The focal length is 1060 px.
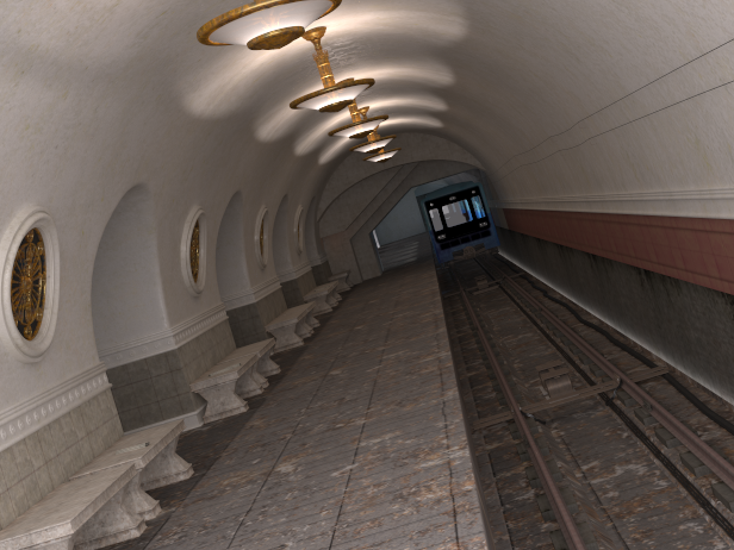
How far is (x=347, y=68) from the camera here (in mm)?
15388

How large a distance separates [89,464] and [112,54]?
339 centimetres

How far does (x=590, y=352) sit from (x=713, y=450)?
6.27 metres

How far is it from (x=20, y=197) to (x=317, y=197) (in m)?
22.0

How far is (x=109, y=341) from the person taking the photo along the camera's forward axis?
12843 mm

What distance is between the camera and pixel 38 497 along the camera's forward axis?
26.1ft

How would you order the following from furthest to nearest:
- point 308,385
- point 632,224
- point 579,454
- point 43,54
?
point 308,385 > point 632,224 > point 579,454 > point 43,54

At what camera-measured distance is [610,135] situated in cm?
1128

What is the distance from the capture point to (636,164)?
35.3 feet

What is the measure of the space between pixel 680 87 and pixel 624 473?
381cm

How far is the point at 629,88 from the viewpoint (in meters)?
9.24

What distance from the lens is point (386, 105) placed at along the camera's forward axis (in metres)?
21.9

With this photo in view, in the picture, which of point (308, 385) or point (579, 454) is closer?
point (579, 454)

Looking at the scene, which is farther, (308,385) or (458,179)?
(458,179)

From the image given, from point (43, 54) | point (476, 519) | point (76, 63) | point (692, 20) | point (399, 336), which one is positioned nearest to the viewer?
point (476, 519)

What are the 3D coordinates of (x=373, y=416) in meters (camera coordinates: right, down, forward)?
(0.06, 1.32, 10.04)

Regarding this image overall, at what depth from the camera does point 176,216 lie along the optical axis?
13322mm

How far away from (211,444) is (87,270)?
7.99ft

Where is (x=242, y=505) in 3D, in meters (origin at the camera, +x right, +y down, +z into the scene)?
(-0.93, 1.72, 8.09)

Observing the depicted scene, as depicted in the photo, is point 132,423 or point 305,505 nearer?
point 305,505

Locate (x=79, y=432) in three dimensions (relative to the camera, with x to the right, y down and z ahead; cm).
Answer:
(-242, 132, 907)

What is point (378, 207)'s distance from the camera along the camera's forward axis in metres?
32.7

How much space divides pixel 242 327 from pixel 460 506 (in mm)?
12801
